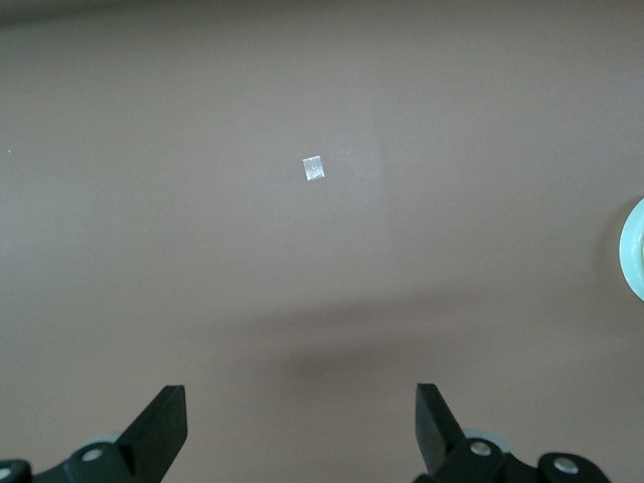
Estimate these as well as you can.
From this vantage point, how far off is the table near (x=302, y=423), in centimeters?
54.4

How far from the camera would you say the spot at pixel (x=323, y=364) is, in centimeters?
53.8

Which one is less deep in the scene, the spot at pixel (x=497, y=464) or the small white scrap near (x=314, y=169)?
spot at pixel (x=497, y=464)

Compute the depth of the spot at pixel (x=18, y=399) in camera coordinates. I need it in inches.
21.9

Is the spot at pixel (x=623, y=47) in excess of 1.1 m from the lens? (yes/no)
No.

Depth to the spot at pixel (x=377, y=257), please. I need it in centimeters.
52.9

